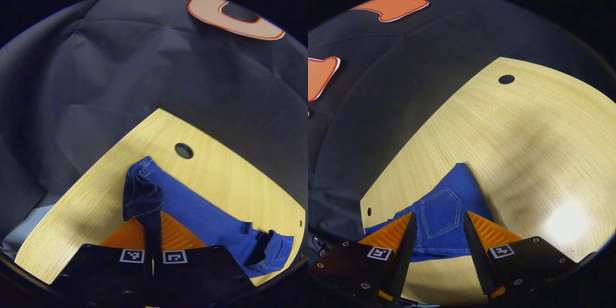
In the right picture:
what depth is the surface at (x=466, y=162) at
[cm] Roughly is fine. 33 centimeters
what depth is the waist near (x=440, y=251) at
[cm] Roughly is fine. 21 centimeters
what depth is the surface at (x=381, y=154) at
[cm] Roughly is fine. 46 centimeters
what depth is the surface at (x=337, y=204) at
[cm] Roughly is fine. 48 centimeters
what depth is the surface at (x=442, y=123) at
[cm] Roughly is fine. 44 centimeters
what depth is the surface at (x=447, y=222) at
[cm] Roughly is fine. 23 centimeters
